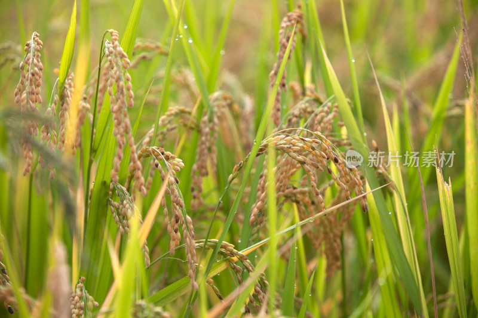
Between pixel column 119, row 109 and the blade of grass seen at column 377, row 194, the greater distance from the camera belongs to the blade of grass seen at column 377, row 194.
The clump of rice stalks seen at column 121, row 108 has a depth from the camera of 52.7 cm.
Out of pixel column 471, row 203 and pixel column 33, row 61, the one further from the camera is pixel column 471, row 203.
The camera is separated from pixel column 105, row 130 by 63.4 cm.
